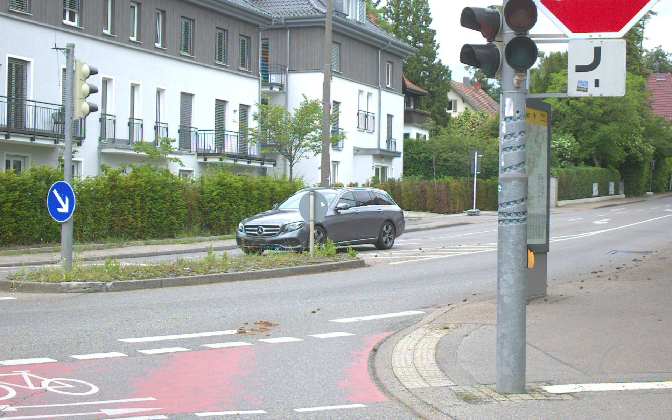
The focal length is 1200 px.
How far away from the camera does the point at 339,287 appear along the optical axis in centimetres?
1814

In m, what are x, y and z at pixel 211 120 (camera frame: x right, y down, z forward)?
(-5.02, -3.47, 49.18)

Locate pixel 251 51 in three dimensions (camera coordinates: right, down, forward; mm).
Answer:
(-3639, -6743, 52874)

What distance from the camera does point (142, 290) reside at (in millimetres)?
17183

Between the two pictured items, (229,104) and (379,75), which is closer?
(229,104)

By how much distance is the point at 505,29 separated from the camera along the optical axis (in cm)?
890

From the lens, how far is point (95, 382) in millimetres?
9412

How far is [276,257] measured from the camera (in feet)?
71.3

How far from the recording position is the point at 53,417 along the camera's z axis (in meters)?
7.97

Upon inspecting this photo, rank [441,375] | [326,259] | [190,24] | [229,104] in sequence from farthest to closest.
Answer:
[229,104] > [190,24] > [326,259] > [441,375]

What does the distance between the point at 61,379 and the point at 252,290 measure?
802 centimetres

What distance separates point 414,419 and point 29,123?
32.7 metres

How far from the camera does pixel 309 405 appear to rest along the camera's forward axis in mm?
8747

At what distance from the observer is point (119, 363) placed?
10.5 metres

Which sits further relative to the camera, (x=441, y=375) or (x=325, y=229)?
(x=325, y=229)

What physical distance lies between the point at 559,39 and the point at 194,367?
13.4 ft

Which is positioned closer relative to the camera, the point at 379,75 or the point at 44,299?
the point at 44,299

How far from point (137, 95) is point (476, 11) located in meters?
36.2

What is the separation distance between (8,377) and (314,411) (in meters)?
2.64

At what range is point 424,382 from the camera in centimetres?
974

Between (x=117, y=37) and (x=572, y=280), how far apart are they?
26790 millimetres

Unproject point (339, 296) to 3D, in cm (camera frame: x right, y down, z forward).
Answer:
(8, 126, 1675)

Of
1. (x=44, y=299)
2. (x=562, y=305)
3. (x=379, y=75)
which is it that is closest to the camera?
(x=562, y=305)
